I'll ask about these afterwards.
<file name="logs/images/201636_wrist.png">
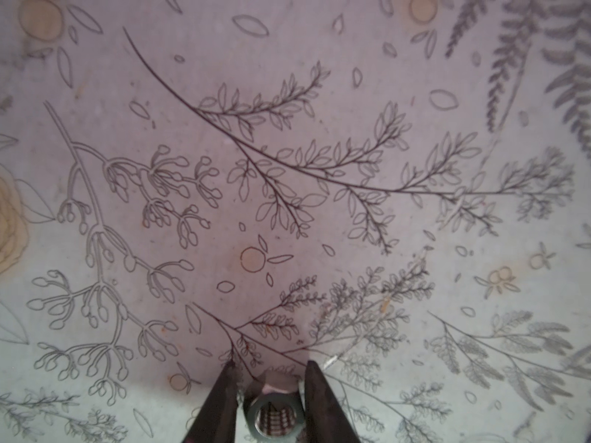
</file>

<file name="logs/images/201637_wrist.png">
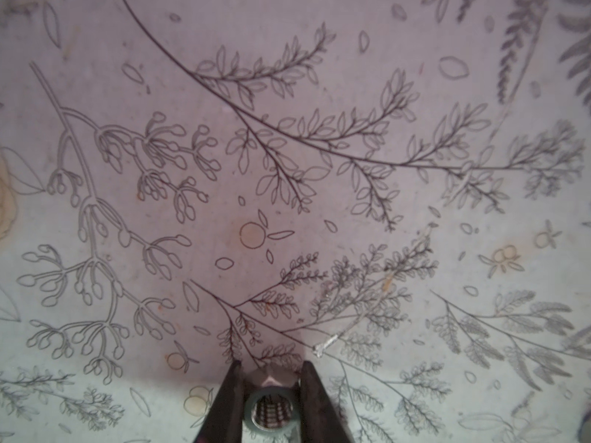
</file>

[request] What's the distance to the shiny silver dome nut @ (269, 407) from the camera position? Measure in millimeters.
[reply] roughly 84 mm
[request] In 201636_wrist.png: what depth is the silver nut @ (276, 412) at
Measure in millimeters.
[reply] roughly 90 mm
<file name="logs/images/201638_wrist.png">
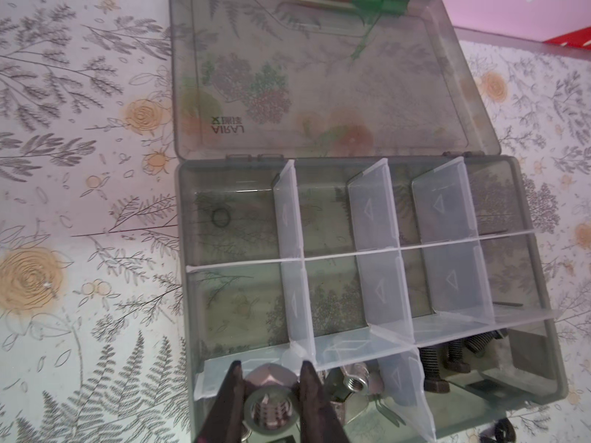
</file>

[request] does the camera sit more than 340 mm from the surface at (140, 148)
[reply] nope
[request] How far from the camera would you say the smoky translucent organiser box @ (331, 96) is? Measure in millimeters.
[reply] roughly 261 mm
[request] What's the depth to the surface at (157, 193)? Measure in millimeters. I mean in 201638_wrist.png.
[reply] roughly 195 mm
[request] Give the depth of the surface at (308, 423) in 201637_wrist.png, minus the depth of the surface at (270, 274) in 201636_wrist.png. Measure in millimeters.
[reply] -24 mm
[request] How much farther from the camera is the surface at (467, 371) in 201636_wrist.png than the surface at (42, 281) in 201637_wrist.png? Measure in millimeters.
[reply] 29 mm
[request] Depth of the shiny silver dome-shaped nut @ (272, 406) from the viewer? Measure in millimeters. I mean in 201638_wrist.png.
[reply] roughly 81 mm
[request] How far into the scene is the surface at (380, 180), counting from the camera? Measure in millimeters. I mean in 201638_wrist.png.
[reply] roughly 197 mm
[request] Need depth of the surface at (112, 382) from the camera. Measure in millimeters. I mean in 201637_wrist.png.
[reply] roughly 88 mm
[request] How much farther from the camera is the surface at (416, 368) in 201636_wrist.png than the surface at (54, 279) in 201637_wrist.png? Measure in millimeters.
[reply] 25 mm
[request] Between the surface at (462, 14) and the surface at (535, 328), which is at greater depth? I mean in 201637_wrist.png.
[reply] the surface at (535, 328)
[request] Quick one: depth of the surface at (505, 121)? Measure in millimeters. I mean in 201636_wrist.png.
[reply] roughly 95 mm
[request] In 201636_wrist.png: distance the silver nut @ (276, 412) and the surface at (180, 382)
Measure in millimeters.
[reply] roughly 39 mm
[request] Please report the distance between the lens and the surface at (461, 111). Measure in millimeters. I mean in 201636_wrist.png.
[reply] roughly 92 mm
